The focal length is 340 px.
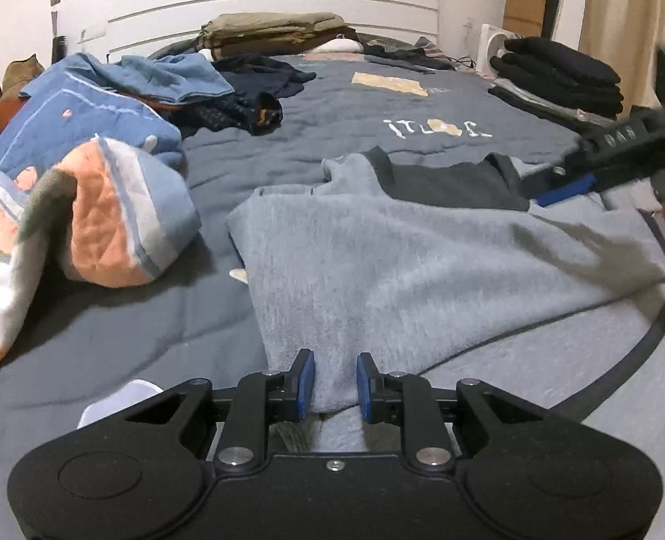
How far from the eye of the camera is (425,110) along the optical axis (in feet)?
1.88

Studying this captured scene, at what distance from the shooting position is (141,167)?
0.586 ft

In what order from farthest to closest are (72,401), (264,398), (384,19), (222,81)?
1. (384,19)
2. (222,81)
3. (72,401)
4. (264,398)

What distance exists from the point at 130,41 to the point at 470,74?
154.9 centimetres

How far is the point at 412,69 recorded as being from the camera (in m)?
1.00

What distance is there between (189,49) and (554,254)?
4.994 feet

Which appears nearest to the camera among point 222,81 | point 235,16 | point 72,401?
point 72,401

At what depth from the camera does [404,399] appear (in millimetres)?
85

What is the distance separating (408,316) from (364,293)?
27 mm

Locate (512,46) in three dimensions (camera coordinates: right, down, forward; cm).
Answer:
(51.5, -64.8, 71.0)

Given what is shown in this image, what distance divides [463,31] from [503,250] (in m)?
2.15

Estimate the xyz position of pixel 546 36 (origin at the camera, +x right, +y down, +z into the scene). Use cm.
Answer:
(128.3, -142.6, 135.2)

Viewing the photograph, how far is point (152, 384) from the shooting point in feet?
0.48

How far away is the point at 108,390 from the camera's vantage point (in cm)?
14.1

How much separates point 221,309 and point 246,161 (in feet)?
0.69

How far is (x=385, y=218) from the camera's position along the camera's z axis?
223mm

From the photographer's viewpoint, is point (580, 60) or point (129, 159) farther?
point (580, 60)

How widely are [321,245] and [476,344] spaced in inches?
4.14

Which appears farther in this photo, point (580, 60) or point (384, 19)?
point (384, 19)

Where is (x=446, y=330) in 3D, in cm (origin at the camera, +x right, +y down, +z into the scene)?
(6.2, 3.3, 17.3)

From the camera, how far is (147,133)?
301 mm

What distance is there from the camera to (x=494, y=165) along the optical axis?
1.244 feet

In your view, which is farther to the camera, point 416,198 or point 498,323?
point 416,198
